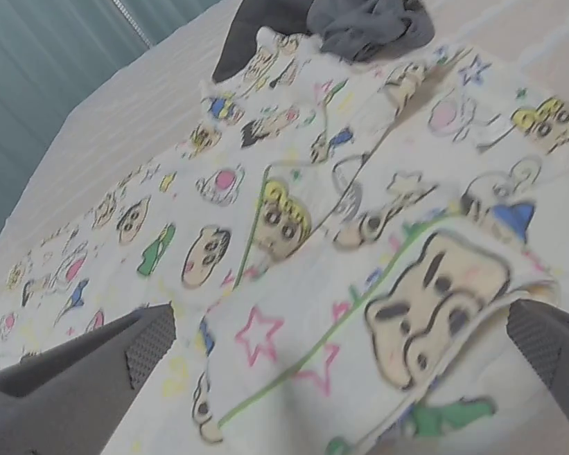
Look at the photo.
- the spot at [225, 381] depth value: 0.16 m
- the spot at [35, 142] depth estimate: 1.55 m
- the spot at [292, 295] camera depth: 0.16 m
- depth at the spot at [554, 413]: 0.10 m
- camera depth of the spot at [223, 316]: 0.18 m
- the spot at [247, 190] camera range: 0.28 m
